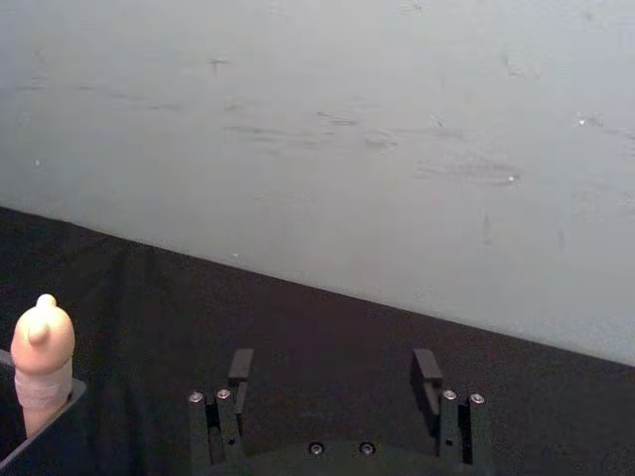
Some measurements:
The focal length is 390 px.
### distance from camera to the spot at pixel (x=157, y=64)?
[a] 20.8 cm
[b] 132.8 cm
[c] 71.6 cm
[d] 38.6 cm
[d]

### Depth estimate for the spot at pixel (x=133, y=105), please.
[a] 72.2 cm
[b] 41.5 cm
[b]

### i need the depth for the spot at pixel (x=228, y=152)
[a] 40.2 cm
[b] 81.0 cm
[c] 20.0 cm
[a]

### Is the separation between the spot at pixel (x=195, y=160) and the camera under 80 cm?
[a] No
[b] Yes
[b]

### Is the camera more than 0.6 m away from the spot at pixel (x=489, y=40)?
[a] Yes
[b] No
[b]

